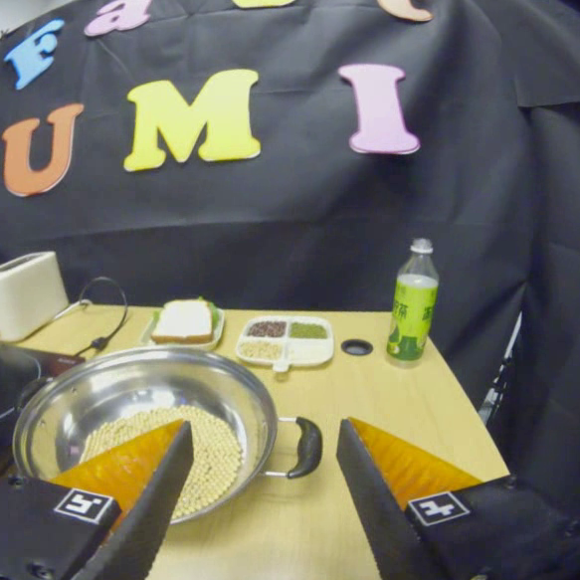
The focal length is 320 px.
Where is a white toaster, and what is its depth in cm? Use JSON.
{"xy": [21, 297], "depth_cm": 53.1}
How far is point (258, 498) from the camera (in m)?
0.250
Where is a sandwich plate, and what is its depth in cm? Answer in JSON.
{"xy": [145, 337], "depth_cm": 56.2}
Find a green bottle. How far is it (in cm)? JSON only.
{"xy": [419, 278], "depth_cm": 40.4}
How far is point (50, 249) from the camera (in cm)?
78.6
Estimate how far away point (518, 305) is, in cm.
69.0
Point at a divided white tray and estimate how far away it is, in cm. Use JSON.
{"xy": [299, 352], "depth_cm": 49.3}
